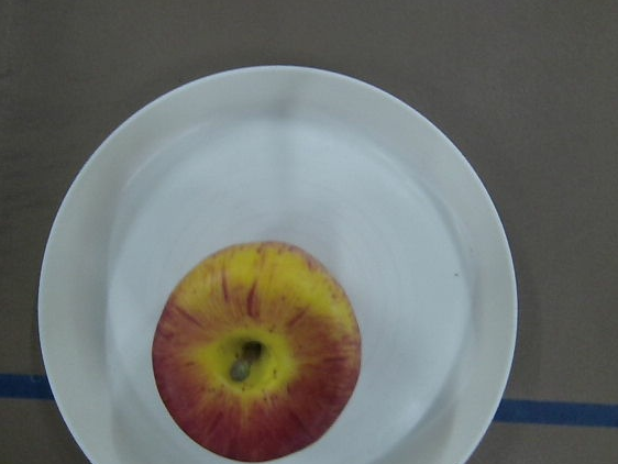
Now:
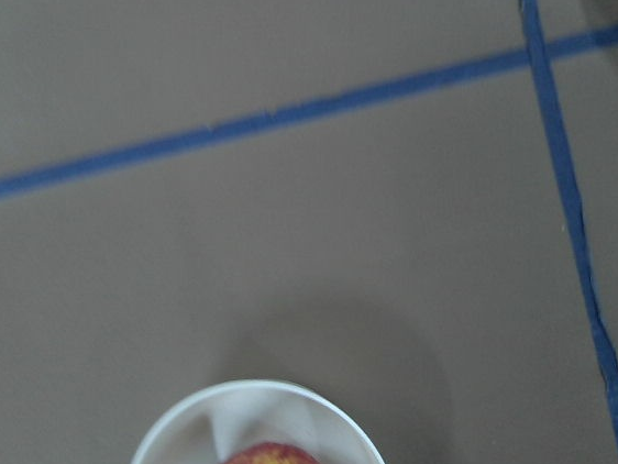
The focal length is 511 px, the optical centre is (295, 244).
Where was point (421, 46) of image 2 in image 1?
out of view
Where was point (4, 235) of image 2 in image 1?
out of view
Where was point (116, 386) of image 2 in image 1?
out of view
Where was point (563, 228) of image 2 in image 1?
out of view
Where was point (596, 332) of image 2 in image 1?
out of view
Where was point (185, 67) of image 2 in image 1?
out of view
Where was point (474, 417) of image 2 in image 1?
out of view
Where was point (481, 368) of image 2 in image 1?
out of view
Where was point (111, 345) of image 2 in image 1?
out of view
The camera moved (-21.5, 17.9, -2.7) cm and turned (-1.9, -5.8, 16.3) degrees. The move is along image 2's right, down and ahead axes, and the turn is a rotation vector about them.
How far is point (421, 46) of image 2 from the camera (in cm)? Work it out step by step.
Same point in image 1: out of view, so can't triangulate
Depth ≈ 25.7 cm
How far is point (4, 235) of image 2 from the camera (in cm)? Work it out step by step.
Same point in image 1: out of view, so can't triangulate
Depth ≈ 27.5 cm
